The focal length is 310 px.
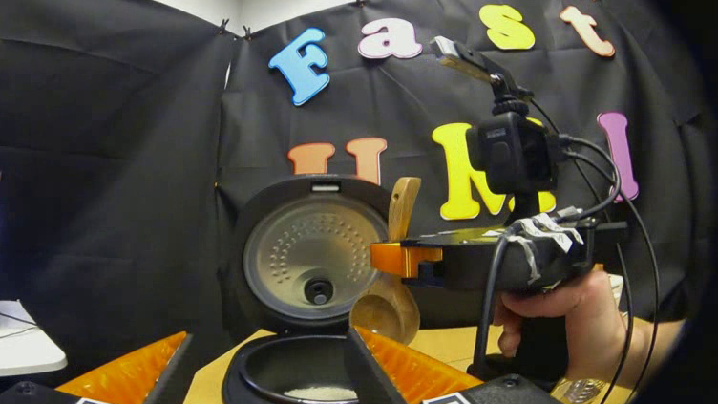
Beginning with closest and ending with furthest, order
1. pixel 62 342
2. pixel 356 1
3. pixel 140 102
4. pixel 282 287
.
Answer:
1. pixel 282 287
2. pixel 62 342
3. pixel 140 102
4. pixel 356 1

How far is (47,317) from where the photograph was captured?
43.7 cm

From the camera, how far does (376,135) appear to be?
886 mm

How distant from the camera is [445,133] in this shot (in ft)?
2.663

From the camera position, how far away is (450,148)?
804 millimetres

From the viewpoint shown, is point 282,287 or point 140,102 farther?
point 140,102

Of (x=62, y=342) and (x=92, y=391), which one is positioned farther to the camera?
(x=62, y=342)

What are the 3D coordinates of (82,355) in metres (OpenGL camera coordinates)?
(-0.755, -0.531, -0.497)

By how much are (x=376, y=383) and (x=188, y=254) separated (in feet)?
3.070

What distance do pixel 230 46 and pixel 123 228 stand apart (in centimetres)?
95.4

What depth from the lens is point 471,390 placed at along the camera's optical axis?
7.8 cm

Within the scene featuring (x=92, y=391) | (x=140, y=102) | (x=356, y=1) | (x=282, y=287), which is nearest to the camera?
(x=92, y=391)

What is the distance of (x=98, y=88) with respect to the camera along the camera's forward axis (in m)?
0.593

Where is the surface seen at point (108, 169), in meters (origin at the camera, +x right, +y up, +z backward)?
(-0.705, 0.115, -0.650)

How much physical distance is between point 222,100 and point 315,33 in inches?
18.26

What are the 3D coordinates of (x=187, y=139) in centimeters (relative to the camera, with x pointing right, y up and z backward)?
(-56.2, 24.5, -88.3)

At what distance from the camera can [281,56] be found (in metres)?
1.009

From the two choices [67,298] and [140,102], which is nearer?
[67,298]

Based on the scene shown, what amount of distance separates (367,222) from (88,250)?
786 millimetres

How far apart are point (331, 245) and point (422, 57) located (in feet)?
2.560

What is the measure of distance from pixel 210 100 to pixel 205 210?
0.470 meters

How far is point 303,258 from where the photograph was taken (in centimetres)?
37.3

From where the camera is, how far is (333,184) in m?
0.332
